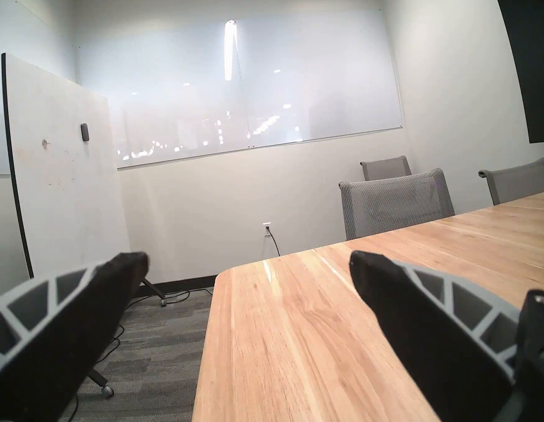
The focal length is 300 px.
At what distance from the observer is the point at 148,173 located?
2.617 m

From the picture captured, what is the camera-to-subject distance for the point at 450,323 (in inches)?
2.66

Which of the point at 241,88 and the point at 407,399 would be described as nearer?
the point at 407,399

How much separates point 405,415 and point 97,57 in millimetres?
3191

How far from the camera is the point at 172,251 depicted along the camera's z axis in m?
2.719

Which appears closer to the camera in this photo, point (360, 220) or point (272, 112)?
point (360, 220)

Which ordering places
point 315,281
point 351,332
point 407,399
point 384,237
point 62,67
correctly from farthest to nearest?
point 62,67, point 384,237, point 315,281, point 351,332, point 407,399

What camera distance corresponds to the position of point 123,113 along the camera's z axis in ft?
8.300

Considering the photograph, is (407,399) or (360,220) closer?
(407,399)

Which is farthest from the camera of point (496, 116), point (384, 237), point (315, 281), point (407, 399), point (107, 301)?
point (496, 116)

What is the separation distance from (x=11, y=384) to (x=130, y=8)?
10.816 feet

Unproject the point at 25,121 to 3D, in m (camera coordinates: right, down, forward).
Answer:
(-1.274, -0.443, 1.330)

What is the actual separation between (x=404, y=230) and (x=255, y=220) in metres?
1.813

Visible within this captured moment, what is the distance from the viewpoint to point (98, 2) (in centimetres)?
237.7

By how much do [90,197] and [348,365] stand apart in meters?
2.060

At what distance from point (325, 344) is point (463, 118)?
7.297ft

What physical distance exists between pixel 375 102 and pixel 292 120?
31.96 inches

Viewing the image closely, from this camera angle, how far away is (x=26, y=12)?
1.637 metres

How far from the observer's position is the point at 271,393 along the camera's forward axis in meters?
0.391

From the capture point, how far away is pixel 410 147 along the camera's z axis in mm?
2796

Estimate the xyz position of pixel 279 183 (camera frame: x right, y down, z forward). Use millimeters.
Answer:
(82, -239, 2750)

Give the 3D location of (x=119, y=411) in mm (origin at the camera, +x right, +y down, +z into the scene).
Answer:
(-709, 974, 1329)

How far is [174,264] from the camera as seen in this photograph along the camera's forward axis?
107.67 inches
